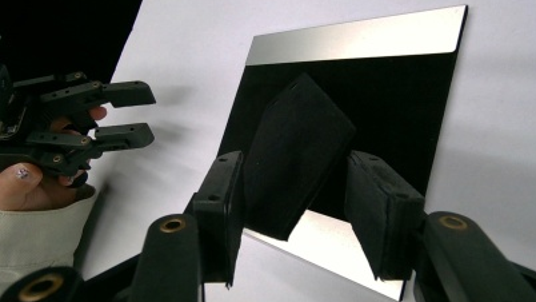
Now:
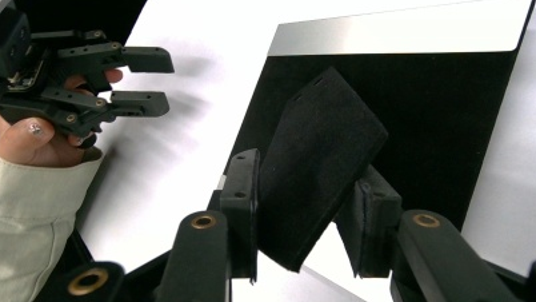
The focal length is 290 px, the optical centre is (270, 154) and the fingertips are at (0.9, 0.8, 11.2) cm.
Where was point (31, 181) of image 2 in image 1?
[24, 226]
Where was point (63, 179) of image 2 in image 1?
[57, 221]
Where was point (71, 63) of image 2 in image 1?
[54, 106]
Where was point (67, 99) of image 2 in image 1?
[52, 141]
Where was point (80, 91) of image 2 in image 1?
[67, 132]
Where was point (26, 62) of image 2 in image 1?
[9, 110]
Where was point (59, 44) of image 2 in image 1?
[41, 90]
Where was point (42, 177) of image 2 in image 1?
[34, 221]
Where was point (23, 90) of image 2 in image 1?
[8, 137]
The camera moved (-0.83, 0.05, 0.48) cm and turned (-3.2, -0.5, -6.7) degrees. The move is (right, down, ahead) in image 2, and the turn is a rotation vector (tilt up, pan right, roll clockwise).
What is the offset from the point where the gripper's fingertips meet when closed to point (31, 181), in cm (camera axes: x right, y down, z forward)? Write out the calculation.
Same point in image 1: (24, 226)
Lens distortion: small
Corrected for the turn = (24, 226) rotated by (3.2, 0.5, 6.7) degrees = (25, 180)
Parallax in x = 25 - 31 = -6 px, too small to triangulate
Depth by eye ~ 25.6 cm
Right of the camera ~ -21.4 cm
Down from the camera ~ 2.4 cm
Offset = (right, down, depth) - fingertips = (-21.4, 2.4, 25.6) - (0.9, 0.8, 11.2) = (-22.3, 1.6, 14.4) cm
If I closed now, would that point be between the fingertips? no
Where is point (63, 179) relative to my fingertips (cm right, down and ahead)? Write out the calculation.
Same point in image 1: (57, 221)
Lens distortion: small
Corrected for the turn = (57, 221) rotated by (3.2, 0.5, 6.7) degrees = (57, 179)
Parallax in x = 57 - 63 = -6 px, too small to triangulate
Depth by eye ~ 27.8 cm
Right of the camera ~ -20.1 cm
Down from the camera ~ 2.4 cm
Offset = (right, down, depth) - fingertips = (-20.1, 2.4, 27.8) - (0.9, 0.8, 11.2) = (-21.0, 1.6, 16.6) cm
If I closed now, would that point be between the fingertips? no
